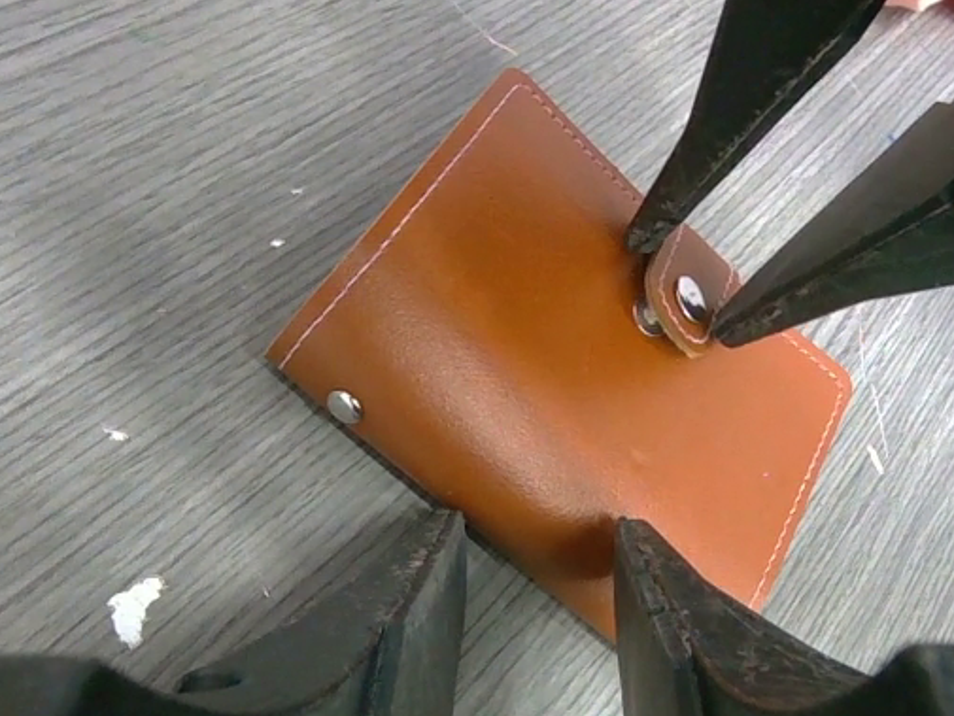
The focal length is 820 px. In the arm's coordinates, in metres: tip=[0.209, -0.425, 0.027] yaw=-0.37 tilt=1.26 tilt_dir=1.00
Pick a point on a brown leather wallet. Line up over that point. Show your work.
Brown leather wallet: at (562, 420)
Spot straight below the gripper: (534, 537)
Offset right in the image ≈ 0.001 m
Offset up in the image ≈ 0.020 m
Image right, in the arm's axes = (cos(yaw), sin(yaw)) = (cos(-0.37), sin(-0.37)) = (0.932, -0.362)
Image up, in the arm's axes = (-sin(yaw), cos(yaw)) = (0.362, 0.932)
Move = offset right · image right + offset up · image up = 0.001 · (0.932, -0.362) + 0.020 · (0.362, 0.932) = (0.008, 0.018) m
Target = tip + move = (0.209, -0.425) + (0.008, 0.018) = (0.217, -0.407) m
Length of the move = √(0.008² + 0.018²) = 0.01970 m
Already lined up (within 0.02 m)? 0.01970 < 0.02, so yes
